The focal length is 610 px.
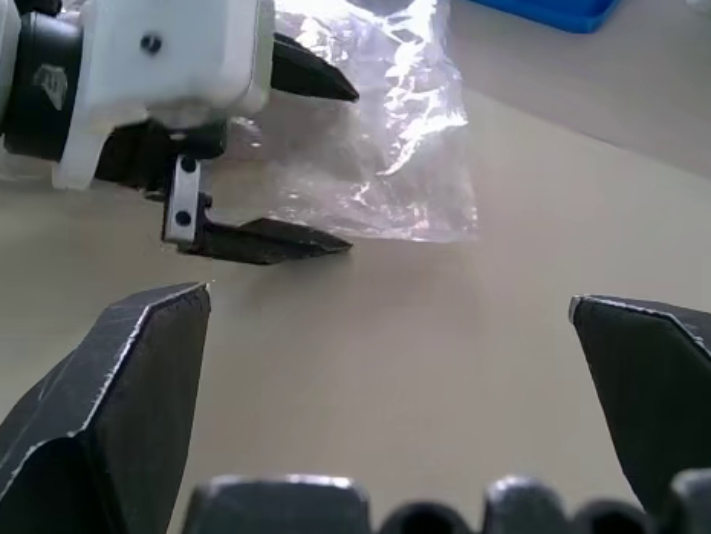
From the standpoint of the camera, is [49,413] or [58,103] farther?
[58,103]

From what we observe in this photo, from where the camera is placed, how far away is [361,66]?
0.978 ft

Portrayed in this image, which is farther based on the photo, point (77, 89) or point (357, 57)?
point (357, 57)

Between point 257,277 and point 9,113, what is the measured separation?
0.352 ft

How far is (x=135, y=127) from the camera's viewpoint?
20.6 centimetres

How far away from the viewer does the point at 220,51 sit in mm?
171

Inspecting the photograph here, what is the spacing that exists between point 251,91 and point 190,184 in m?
0.05

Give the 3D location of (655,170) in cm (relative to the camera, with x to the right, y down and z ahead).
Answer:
(15.4, -4.9, 30.9)

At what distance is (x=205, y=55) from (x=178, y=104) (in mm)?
17

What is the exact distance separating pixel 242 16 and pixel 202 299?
108mm

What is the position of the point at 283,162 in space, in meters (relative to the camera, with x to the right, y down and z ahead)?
(-0.033, -0.047, 0.274)

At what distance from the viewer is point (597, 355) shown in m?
0.10

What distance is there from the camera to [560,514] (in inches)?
2.00

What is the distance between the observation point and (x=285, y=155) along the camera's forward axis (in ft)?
0.90

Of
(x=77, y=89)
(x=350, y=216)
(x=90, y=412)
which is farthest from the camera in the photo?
(x=350, y=216)

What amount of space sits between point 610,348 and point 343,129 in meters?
0.21

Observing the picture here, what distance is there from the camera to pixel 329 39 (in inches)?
11.84

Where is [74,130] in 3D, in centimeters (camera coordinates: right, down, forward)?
(-8.9, -4.3, 19.0)

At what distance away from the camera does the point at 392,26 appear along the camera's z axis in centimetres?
32.1

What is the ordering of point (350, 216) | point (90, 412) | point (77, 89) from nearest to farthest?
point (90, 412)
point (77, 89)
point (350, 216)

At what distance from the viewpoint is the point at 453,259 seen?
260mm

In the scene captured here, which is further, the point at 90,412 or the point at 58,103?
the point at 58,103

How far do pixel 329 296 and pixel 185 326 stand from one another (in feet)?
0.52
